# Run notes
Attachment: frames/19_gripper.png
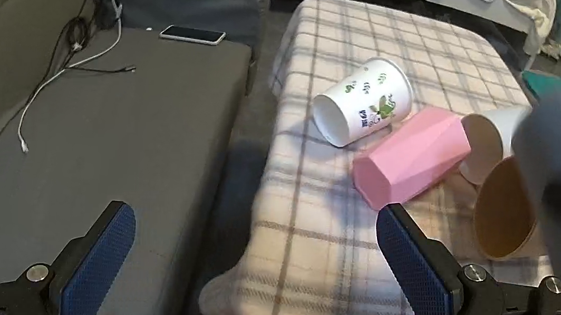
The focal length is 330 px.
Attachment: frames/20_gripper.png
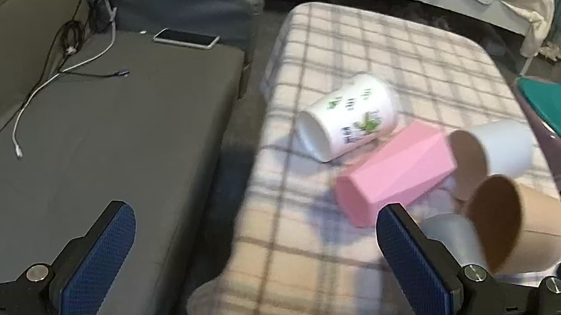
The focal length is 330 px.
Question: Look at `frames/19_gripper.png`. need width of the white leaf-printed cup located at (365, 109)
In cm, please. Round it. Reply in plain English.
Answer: Around 6cm across.

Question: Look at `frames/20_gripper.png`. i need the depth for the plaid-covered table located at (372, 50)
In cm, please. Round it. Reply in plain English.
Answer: About 47cm.

